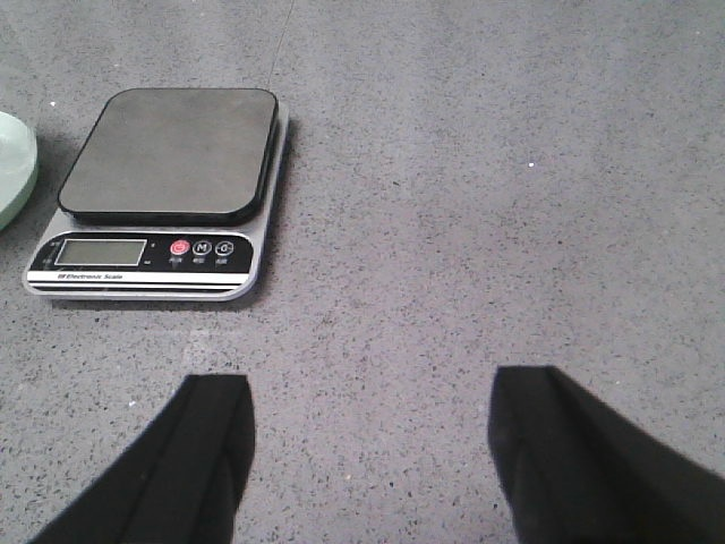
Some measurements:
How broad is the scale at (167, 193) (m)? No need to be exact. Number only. 0.14
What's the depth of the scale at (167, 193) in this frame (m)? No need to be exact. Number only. 0.38
